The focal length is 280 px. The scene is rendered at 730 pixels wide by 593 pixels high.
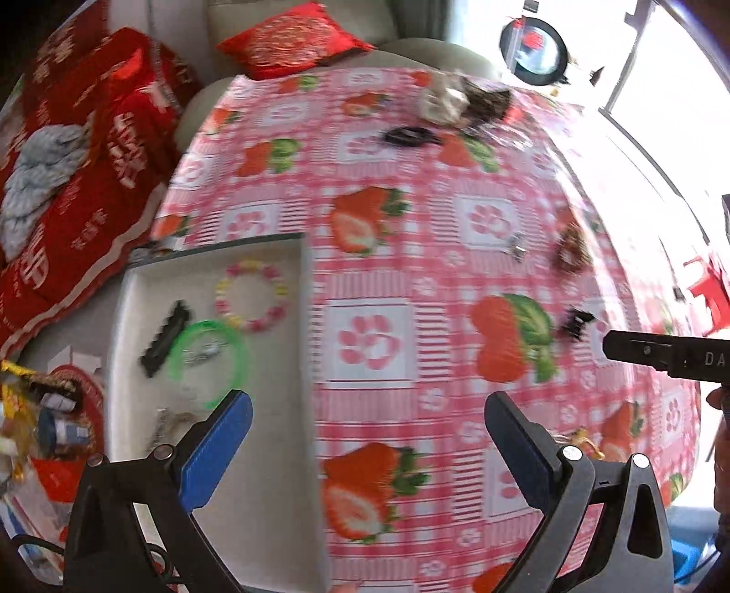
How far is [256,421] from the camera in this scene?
0.198 metres

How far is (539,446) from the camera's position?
0.067 metres

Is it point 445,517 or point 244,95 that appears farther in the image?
point 244,95

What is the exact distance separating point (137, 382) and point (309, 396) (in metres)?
0.197

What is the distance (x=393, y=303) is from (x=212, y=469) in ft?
0.615

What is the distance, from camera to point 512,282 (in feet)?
0.785

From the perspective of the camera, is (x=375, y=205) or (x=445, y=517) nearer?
(x=445, y=517)

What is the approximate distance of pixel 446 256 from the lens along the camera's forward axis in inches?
9.83

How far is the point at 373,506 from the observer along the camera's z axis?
0.179 metres

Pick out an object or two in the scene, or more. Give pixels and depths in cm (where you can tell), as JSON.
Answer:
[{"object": "green ring", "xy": [211, 361]}, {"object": "black hair tie", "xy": [408, 137]}, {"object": "black clip", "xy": [165, 339], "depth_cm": 21.8}, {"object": "strawberry tablecloth", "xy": [373, 273], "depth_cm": 24.5}, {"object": "pink-and-yellow bead bracelet", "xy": [251, 295]}, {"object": "white tray", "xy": [137, 283], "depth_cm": 23.2}]

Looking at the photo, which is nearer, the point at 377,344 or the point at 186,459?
the point at 186,459

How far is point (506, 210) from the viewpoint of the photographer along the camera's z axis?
0.270m

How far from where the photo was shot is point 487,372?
212 millimetres

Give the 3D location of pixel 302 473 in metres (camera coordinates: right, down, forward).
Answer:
(-0.050, 0.122, 0.184)

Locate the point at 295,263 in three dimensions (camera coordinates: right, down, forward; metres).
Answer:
(-0.064, -0.043, 0.242)

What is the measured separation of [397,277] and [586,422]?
22.8 centimetres

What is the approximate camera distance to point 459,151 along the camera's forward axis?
1.002 ft

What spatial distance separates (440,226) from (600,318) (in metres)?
0.200
